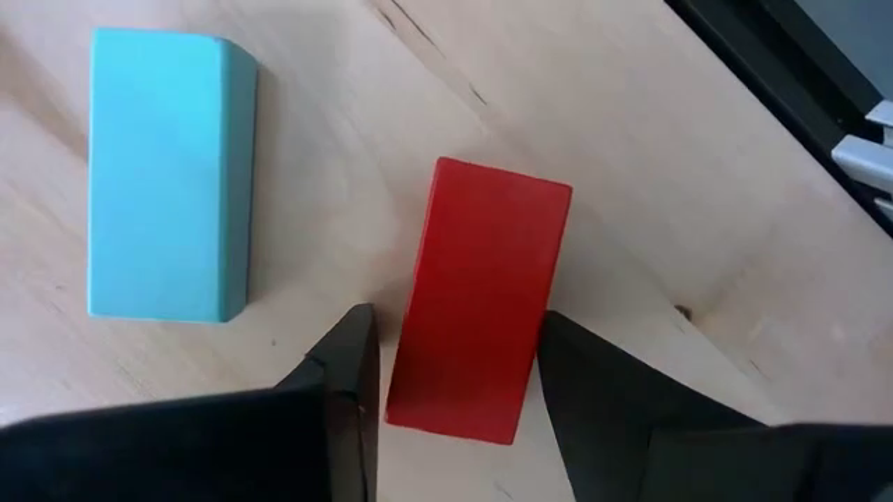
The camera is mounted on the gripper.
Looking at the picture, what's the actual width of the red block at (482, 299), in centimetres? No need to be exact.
Somewhere near 3 cm.
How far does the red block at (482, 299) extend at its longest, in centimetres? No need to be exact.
I'd say 6 cm.
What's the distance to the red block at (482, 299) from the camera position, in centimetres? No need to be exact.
Depth: 9 cm.
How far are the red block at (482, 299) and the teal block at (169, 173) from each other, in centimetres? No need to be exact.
My estimate is 7 cm.
